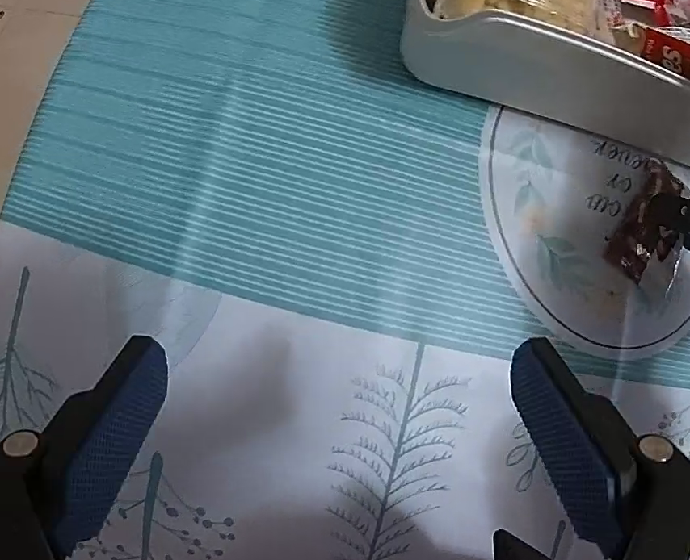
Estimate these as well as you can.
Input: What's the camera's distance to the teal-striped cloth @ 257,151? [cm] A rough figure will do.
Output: 25 cm
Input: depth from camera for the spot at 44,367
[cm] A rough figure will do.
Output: 22 cm
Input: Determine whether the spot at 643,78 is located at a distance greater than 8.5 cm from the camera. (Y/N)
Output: Y
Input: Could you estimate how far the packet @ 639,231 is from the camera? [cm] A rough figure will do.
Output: 27 cm
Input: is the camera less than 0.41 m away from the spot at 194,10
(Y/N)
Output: Y
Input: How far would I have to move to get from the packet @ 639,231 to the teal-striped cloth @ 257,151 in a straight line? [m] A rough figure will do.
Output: 0.23 m
